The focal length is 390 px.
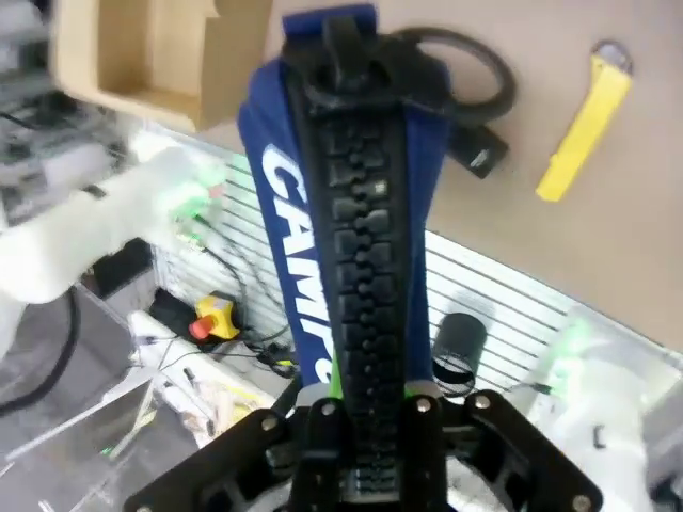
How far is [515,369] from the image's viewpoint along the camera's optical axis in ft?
1.794

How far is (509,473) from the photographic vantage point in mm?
90

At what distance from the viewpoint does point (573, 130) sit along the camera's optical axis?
24.6 centimetres

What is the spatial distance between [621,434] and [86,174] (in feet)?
8.346

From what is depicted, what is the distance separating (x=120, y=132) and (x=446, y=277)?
206.9 centimetres

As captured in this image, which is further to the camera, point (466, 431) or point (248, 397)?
point (248, 397)

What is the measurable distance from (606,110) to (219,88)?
327 mm

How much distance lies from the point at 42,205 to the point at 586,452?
2475 mm

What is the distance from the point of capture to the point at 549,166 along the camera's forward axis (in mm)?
274

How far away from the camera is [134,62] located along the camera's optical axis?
0.382 meters

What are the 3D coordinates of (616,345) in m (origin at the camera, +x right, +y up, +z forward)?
(0.387, -0.116, 0.435)

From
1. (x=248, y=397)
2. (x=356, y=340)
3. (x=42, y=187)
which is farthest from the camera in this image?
(x=42, y=187)

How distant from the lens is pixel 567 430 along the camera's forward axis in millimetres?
417

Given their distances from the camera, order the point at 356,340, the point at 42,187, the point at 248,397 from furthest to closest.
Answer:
the point at 42,187, the point at 248,397, the point at 356,340

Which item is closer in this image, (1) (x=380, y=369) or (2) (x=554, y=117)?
(1) (x=380, y=369)

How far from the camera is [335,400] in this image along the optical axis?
0.112m

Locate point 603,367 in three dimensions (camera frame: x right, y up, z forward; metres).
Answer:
(0.367, -0.147, 0.436)

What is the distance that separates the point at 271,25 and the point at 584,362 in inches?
22.55

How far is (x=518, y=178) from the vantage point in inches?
11.57

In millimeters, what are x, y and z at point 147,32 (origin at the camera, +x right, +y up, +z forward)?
(-240, 285, 373)

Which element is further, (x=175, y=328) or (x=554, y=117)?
(x=175, y=328)

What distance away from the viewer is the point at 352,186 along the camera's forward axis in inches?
3.16

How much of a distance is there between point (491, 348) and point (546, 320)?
103mm
